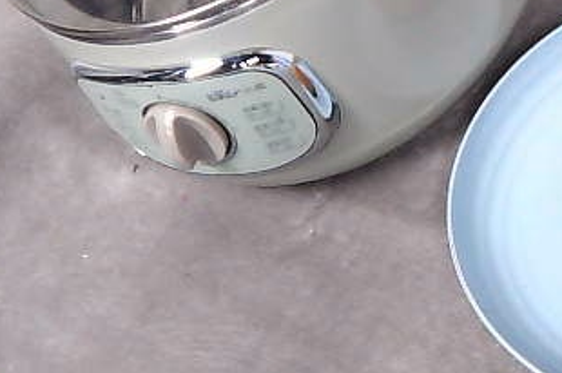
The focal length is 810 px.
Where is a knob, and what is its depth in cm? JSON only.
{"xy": [191, 138], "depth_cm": 35.7}
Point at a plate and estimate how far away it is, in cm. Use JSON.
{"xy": [553, 143], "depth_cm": 37.0}
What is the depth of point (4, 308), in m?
0.487
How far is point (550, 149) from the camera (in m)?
0.370
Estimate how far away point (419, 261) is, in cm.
38.3
